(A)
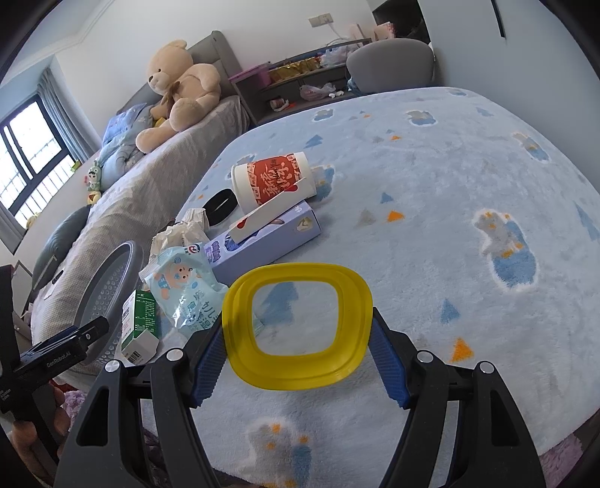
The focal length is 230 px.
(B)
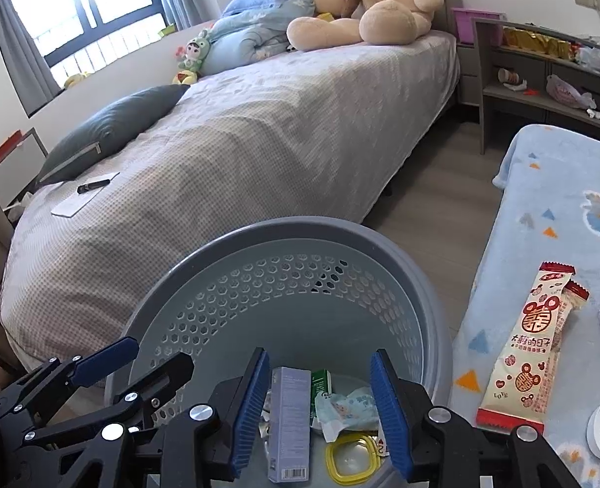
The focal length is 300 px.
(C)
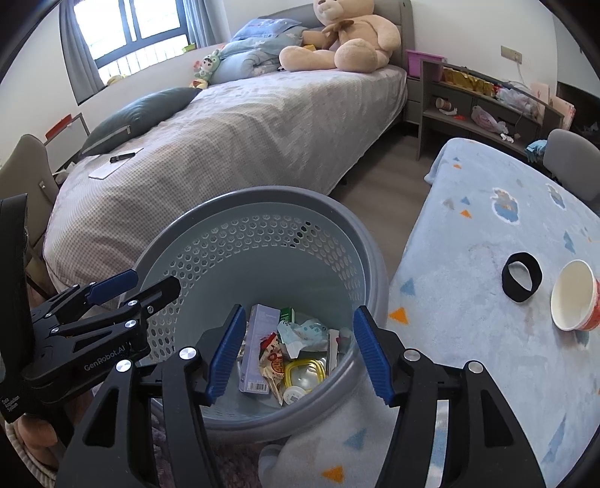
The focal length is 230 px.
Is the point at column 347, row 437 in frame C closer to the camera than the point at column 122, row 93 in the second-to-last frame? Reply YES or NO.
YES.
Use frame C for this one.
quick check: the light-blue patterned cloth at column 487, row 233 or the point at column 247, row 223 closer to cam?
The light-blue patterned cloth at column 487, row 233.
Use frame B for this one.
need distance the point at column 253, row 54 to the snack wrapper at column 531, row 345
Approx. 1618 millimeters.
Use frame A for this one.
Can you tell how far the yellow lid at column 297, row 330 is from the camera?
Approx. 165 millimeters.
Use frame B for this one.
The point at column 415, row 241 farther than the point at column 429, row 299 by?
Approx. 679 millimeters.
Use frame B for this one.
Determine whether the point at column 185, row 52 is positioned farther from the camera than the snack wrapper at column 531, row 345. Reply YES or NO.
YES.
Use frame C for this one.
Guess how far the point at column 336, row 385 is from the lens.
Approx. 118 millimeters.
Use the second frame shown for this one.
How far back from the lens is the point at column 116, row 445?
Approx. 56 millimeters.
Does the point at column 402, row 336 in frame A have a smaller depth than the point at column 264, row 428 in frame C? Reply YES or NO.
YES.
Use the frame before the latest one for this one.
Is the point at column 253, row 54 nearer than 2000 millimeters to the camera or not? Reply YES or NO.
YES.
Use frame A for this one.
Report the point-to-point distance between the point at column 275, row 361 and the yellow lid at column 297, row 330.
Approx. 57 millimeters.
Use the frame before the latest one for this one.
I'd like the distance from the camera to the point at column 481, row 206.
Approx. 885 millimeters.
